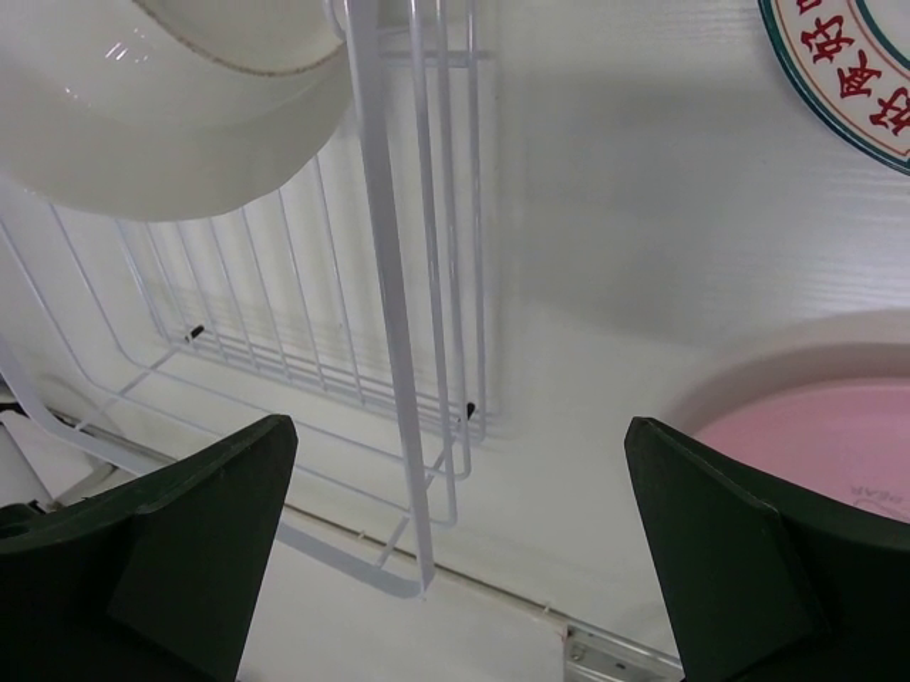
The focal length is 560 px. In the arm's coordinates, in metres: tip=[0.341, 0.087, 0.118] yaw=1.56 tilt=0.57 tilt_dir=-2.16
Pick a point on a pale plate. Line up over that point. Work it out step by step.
Pale plate: pixel (842, 50)
Spot straight below the gripper: (596, 259)
Error right in the picture ≈ 0.068 m
Error up in the picture ≈ 0.085 m
Picture right, in the arm's axes = (cos(yaw), sin(yaw)) = (cos(1.56), sin(1.56)) = (0.011, 1.000)
Picture up, in the arm's axes = (-sin(yaw), cos(yaw)) = (-1.000, 0.011)
Move = error right * picture right + error up * picture up = 0.068 * (0.011, 1.000) + 0.085 * (-1.000, 0.011) = (-0.084, 0.069) m
Goal = tip + move = (0.341, 0.087) + (-0.084, 0.069) = (0.257, 0.156) m
Distance to move = sqrt((-0.084)^2 + 0.069^2) = 0.109 m
Lined up already (within 0.02 m)? 0.109 >= 0.02, so no
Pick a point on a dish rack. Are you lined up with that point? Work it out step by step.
Dish rack: pixel (270, 306)
Spot straight below the gripper: (596, 259)
Error right in the picture ≈ -0.210 m
Error up in the picture ≈ -0.073 m
Picture right, in the arm's axes = (cos(yaw), sin(yaw)) = (cos(1.56), sin(1.56)) = (0.011, 1.000)
Picture up, in the arm's axes = (-sin(yaw), cos(yaw)) = (-1.000, 0.011)
Move = error right * picture right + error up * picture up = -0.210 * (0.011, 1.000) + (-0.073) * (-1.000, 0.011) = (0.071, -0.211) m
Goal = tip + move = (0.341, 0.087) + (0.071, -0.211) = (0.412, -0.124) m
Distance to move = sqrt(0.071^2 + (-0.211)^2) = 0.223 m
Lined up (within 0.02 m)? 0.223 >= 0.02, so no
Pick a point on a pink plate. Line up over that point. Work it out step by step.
Pink plate: pixel (835, 439)
Spot straight below the gripper: (596, 259)
Error right in the picture ≈ 0.111 m
Error up in the picture ≈ -0.060 m
Picture right, in the arm's axes = (cos(yaw), sin(yaw)) = (cos(1.56), sin(1.56)) = (0.011, 1.000)
Picture up, in the arm's axes = (-sin(yaw), cos(yaw)) = (-1.000, 0.011)
Move = error right * picture right + error up * picture up = 0.111 * (0.011, 1.000) + (-0.060) * (-1.000, 0.011) = (0.061, 0.110) m
Goal = tip + move = (0.341, 0.087) + (0.061, 0.110) = (0.402, 0.197) m
Distance to move = sqrt(0.061^2 + 0.110^2) = 0.126 m
Lined up already (within 0.02 m)? 0.126 >= 0.02, so no
